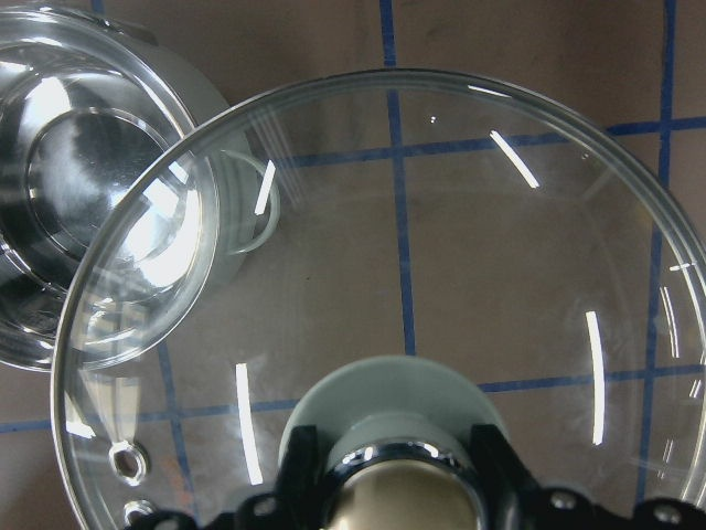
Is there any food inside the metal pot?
No, the part of the pot that can be seen looks empty.
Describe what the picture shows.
A gripper at the bottom edge is at the knob of a clear glass lid, with a shiny metal pot to the upper left, above a brown surface marked with a grid of blue lines.
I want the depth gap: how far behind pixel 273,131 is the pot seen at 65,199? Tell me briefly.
Depth-wise, the pot seen at 65,199 exceeds pixel 273,131 by 0.245 m.
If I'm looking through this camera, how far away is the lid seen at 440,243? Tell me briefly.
Looking through the camera, the lid seen at 440,243 is about 0.439 m away.
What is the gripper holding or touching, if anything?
It appears to be holding the knob of a clear glass lid.
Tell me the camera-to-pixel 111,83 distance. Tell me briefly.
The camera sees pixel 111,83 at a depth of 0.391 m.
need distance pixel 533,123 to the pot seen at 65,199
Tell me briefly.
distance from pixel 533,123 to the pot seen at 65,199 is roughly 0.400 m
